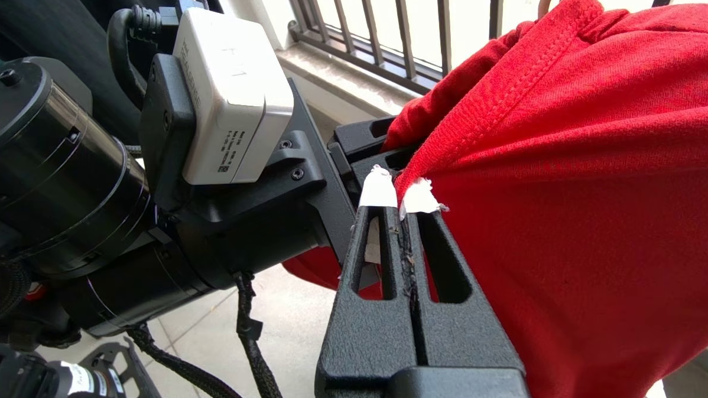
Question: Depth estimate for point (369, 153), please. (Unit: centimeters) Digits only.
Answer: 20.5

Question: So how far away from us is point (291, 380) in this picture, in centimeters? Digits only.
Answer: 95.4

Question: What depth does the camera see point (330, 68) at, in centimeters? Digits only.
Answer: 126.0

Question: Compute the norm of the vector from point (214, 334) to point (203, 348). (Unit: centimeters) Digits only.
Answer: 4.5

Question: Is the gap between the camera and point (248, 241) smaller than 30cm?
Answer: Yes

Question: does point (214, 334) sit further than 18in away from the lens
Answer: Yes

